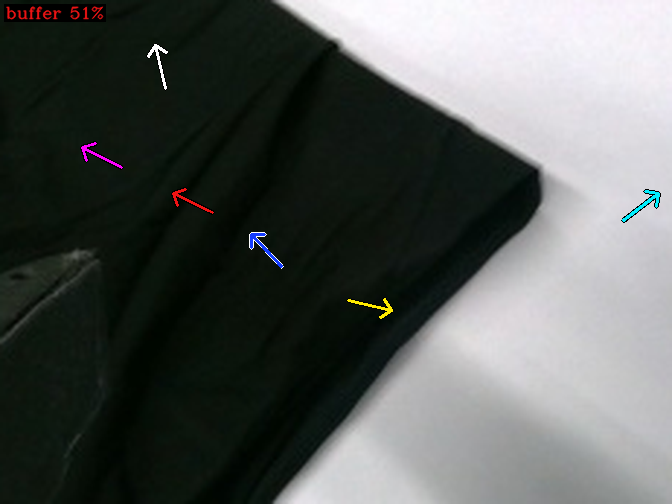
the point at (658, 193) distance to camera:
15.1 cm.
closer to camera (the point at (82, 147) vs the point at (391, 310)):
The point at (391, 310).
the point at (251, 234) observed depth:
16.5 cm.
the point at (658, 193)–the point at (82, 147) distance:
16.8 cm.
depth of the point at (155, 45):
21.2 cm.
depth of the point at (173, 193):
17.8 cm.
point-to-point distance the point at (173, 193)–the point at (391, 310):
7.2 cm.
